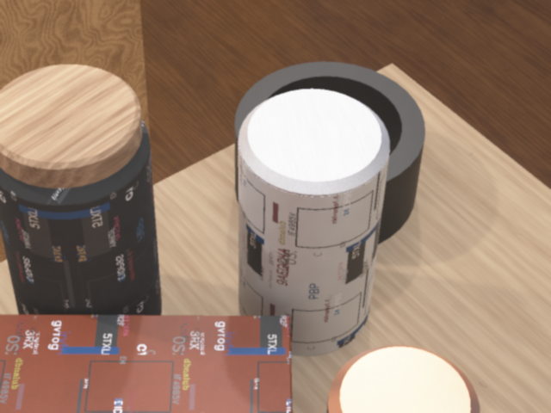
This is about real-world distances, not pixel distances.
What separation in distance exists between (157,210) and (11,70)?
15.03 inches

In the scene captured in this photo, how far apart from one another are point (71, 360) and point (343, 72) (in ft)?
0.77

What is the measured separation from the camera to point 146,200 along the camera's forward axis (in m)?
0.53

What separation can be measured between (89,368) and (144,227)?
6.6 cm

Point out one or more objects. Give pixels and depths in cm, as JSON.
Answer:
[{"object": "jar", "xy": [77, 194], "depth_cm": 50.1}]

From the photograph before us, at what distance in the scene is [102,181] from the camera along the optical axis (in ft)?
1.65

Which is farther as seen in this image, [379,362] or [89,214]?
[89,214]

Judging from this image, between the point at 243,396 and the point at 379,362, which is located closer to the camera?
the point at 379,362

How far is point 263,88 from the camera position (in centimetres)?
65.9

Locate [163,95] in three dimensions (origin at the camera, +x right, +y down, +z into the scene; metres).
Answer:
(-0.180, -0.179, 1.955)

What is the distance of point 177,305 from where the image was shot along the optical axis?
61.7 cm

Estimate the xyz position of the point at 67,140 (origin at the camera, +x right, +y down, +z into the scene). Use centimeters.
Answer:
(-8.5, -2.7, 49.8)

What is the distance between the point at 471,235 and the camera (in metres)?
0.65

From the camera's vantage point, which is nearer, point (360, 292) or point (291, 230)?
point (291, 230)

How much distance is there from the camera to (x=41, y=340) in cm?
53.8

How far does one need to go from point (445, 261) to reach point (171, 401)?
7.46 inches

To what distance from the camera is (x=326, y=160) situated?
517mm

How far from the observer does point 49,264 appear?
1.736 feet
